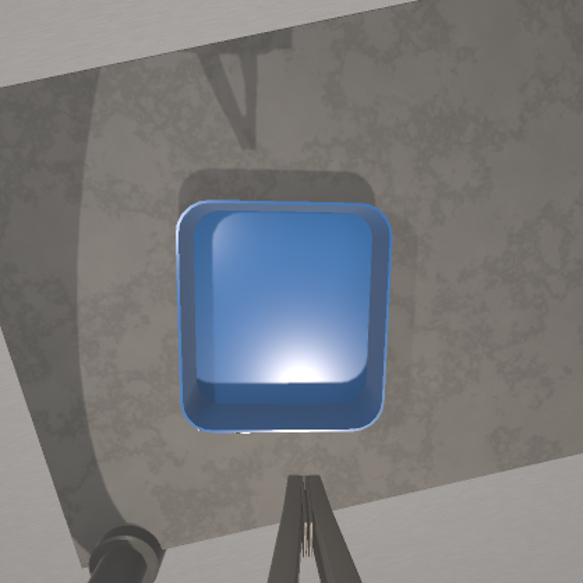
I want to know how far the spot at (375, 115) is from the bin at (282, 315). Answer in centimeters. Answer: Around 26.5 cm, point to point.
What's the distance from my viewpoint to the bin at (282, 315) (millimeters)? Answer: I'd estimate 452 mm.
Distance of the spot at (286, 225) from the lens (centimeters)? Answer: It's 44.0 cm away.
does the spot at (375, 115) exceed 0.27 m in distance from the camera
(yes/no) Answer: yes
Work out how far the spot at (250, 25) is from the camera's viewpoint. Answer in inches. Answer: Maybe 47.2 in.
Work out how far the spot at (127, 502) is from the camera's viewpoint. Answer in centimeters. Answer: 47.4 cm, roughly.
